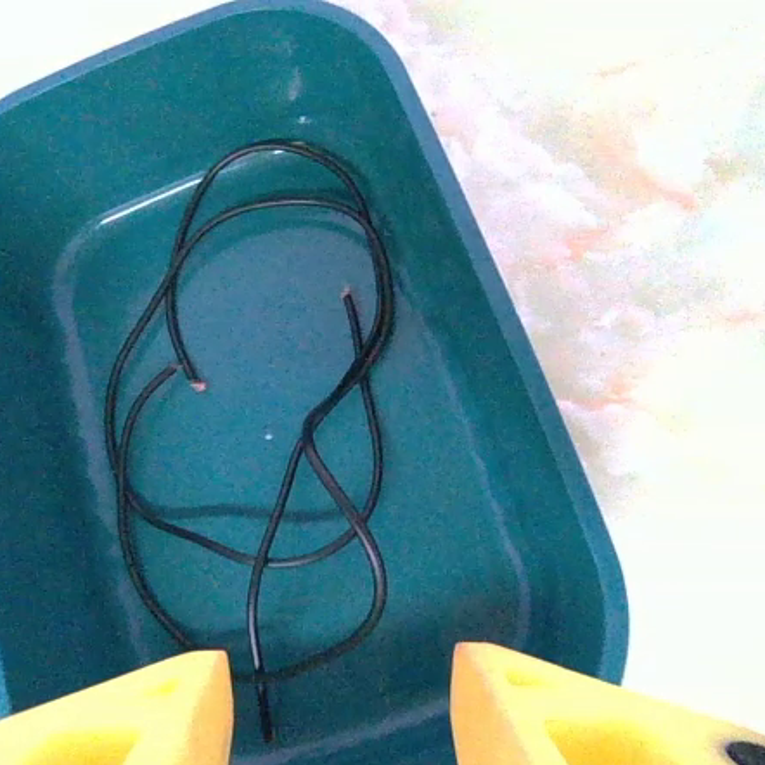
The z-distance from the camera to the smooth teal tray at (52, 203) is 9.9 in.
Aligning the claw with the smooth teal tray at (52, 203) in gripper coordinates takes 4.2 in left and 1.6 in up.
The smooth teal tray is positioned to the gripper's left.
